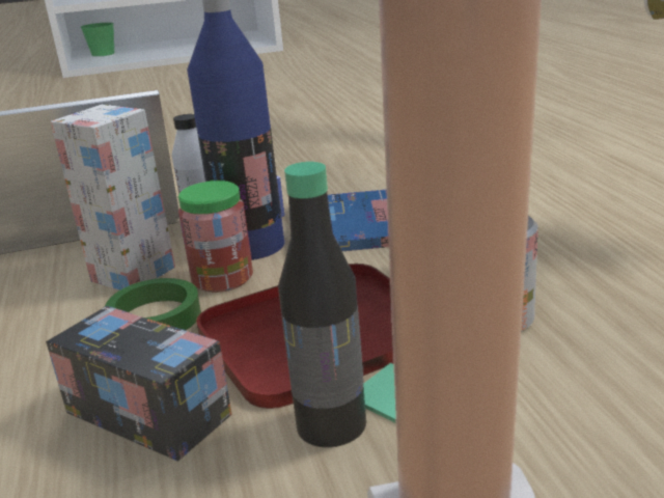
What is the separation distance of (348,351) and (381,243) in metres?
0.371

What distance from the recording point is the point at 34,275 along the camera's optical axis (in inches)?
37.64

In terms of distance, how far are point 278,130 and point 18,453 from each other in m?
0.910

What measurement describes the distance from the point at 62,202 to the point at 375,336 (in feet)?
1.577

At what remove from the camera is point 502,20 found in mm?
194

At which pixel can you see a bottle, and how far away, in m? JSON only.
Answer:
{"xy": [236, 123], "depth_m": 0.868}

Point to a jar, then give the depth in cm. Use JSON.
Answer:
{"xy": [215, 236], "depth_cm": 83.8}

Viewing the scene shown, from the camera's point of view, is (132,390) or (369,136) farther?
(369,136)

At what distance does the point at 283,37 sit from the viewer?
2351 mm

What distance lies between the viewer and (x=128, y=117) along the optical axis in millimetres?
838

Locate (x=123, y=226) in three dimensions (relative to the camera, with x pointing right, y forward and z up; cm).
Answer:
(-23.4, 86.1, 2.5)

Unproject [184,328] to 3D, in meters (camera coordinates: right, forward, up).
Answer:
(-0.155, 0.801, -0.084)

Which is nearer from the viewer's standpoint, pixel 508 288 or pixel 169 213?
pixel 508 288

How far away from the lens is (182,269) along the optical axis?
36.90 inches

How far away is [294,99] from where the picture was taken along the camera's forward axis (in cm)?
165.4

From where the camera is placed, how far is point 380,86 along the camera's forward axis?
5.571ft

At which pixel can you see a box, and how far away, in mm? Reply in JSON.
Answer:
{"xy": [114, 194], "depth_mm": 842}

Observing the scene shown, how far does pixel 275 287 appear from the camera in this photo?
84.1 cm

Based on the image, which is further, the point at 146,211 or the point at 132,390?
the point at 146,211

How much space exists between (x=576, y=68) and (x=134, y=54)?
122.8 cm
